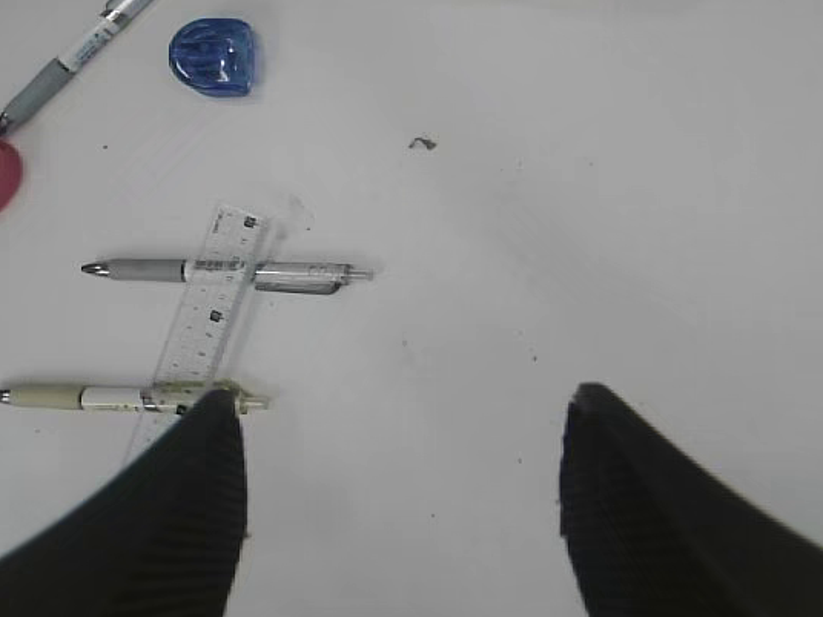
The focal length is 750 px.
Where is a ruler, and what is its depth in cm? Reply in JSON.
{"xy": [223, 275], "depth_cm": 37.9}
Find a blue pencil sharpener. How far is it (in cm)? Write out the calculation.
Location: (212, 52)
Edges: (169, 58), (254, 58)
Span in the image = 254 − 169 = 85 px
Real span ≈ 4.1 cm
Distance from the camera = focal length × real span / span in the image = 750 × 4.1 / 85 = 36.2 cm
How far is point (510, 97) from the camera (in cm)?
37.5
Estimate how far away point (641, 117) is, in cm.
36.8
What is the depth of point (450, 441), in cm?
37.6
